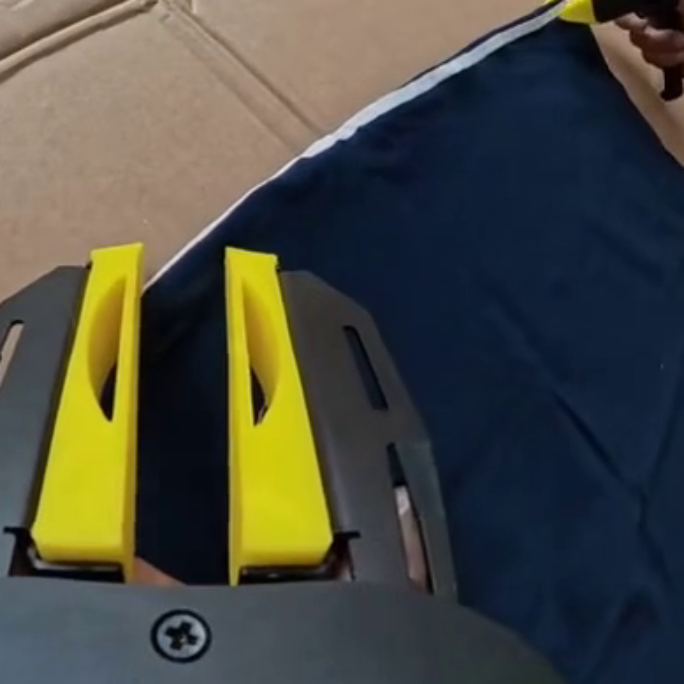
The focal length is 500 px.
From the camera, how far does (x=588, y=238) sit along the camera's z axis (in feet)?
1.575

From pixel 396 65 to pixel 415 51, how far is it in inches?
1.56

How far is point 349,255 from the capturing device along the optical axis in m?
0.337

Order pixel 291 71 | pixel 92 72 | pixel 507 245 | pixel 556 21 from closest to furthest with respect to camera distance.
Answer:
pixel 92 72 < pixel 291 71 < pixel 507 245 < pixel 556 21

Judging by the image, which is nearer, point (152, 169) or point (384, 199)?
point (152, 169)

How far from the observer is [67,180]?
26.4cm

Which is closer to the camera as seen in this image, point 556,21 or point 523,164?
point 523,164

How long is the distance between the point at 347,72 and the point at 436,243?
16.3cm

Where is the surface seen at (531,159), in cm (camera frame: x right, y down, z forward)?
(19.3, -16.4, 45.9)

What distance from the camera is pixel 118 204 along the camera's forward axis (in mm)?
276

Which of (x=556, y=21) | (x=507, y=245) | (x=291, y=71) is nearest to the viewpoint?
(x=291, y=71)

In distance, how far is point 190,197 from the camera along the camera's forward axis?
299mm

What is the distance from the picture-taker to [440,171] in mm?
394

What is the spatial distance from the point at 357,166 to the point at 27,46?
0.870 ft

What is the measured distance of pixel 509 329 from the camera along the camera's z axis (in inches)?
15.75

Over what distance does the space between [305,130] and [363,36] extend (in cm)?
14.4

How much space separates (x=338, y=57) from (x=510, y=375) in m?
0.295

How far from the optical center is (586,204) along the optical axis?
1.609 feet

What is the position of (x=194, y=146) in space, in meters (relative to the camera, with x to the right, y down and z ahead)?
(-0.096, -0.133, 0.309)

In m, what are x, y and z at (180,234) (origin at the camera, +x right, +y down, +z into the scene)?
(-0.098, -0.065, 0.288)

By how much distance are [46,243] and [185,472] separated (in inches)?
6.19

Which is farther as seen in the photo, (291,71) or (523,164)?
(523,164)

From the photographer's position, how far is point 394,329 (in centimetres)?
34.3
